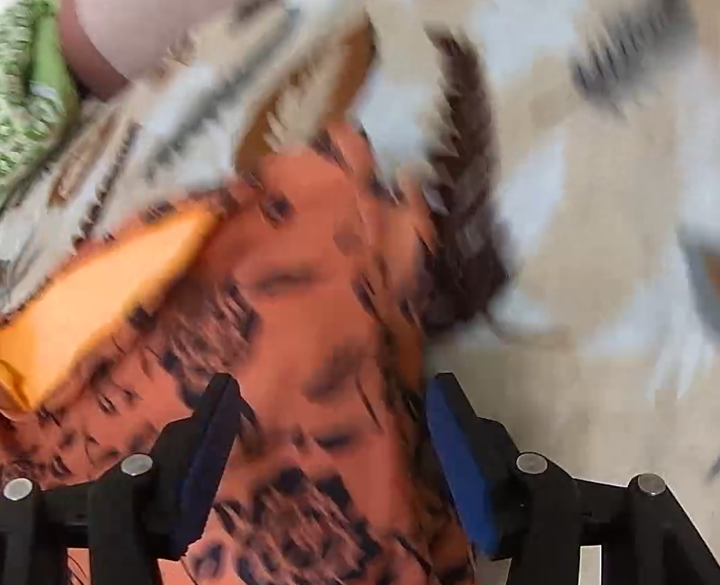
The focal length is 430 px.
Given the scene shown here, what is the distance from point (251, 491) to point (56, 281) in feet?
0.97

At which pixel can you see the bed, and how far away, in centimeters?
(635, 196), 17.6 centimeters

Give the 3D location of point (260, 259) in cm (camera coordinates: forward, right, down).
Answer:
(22.7, -5.4, -1.8)

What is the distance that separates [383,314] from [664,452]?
137mm

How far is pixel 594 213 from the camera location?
0.18m

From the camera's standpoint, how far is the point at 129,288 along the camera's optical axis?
0.853ft

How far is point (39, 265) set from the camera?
0.41 meters

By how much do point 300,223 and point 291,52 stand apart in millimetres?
222

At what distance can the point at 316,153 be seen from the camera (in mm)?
245

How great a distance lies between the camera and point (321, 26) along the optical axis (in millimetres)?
345

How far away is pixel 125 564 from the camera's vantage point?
0.05 m

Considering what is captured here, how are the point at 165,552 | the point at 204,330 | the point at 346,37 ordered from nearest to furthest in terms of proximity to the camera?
1. the point at 165,552
2. the point at 204,330
3. the point at 346,37

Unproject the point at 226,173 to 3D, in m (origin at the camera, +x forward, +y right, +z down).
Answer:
(0.320, -0.106, -0.095)

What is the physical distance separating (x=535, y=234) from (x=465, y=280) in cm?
4.1

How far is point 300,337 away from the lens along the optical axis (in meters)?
0.19

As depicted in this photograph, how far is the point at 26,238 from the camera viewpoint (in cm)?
46.6

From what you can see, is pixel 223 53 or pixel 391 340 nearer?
pixel 391 340
